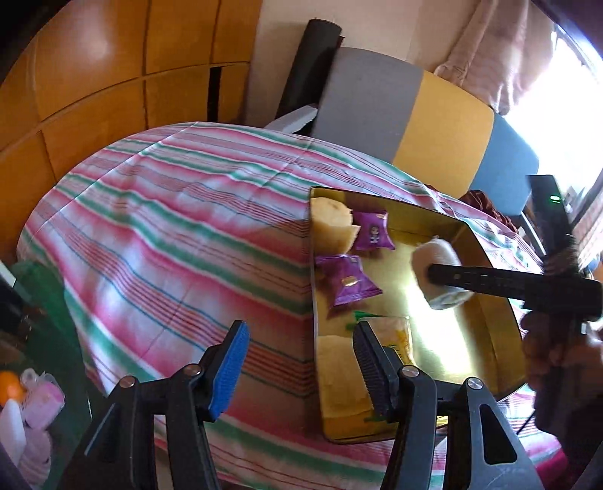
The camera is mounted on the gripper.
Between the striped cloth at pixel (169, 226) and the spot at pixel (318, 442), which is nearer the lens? The spot at pixel (318, 442).
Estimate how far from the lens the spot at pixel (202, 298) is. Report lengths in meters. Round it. Approx. 0.21 m.
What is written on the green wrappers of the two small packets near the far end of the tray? Those two small packets have purple wrappers, not green, and their writing is too small to read clearly.
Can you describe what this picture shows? A two-armed robot setup is working at a cloth-covered table with a shallow metallic box of packaged items on it, and a cushioned seat stands behind.
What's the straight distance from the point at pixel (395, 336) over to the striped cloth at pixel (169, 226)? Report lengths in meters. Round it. Approx. 0.29 m.
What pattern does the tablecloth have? It has stripes in pink, green, white and blue.
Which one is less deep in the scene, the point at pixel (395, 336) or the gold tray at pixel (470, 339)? The point at pixel (395, 336).
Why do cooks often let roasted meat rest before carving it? Resting helps the meat hold on to its juices when it is cut.
